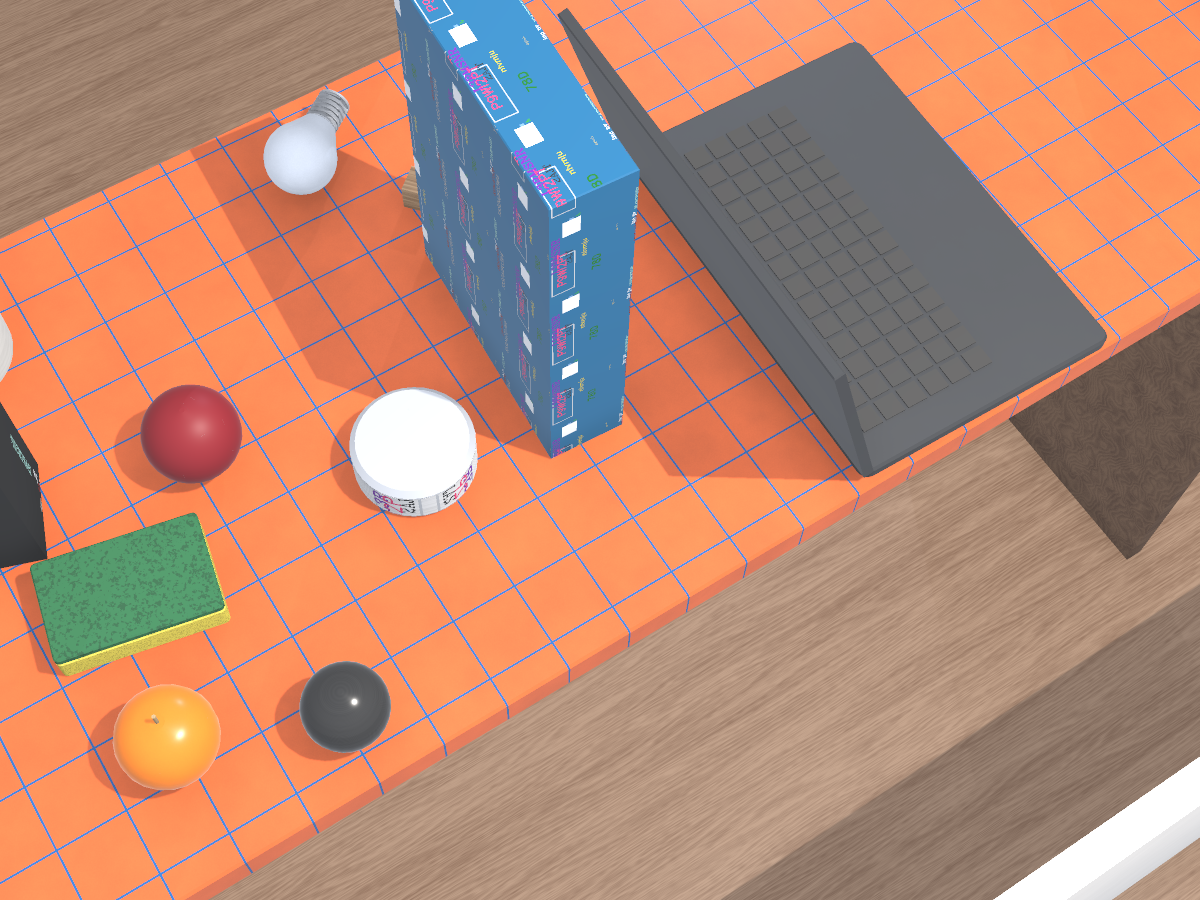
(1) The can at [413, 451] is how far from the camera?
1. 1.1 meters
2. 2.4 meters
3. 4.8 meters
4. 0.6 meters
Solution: 1. 1.1 meters
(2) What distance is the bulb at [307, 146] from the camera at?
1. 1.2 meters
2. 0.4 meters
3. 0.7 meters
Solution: 1. 1.2 meters
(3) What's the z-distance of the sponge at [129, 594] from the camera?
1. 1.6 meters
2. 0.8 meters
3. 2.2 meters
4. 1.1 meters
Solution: 4. 1.1 meters
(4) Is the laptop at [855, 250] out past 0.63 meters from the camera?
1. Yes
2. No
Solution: 1. Yes
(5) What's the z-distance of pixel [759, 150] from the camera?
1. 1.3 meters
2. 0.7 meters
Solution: 1. 1.3 meters
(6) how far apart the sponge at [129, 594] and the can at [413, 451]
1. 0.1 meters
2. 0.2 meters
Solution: 2. 0.2 meters
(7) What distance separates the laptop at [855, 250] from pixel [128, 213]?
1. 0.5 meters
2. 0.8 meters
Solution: 1. 0.5 meters
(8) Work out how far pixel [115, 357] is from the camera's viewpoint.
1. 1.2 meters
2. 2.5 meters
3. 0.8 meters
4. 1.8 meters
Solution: 1. 1.2 meters
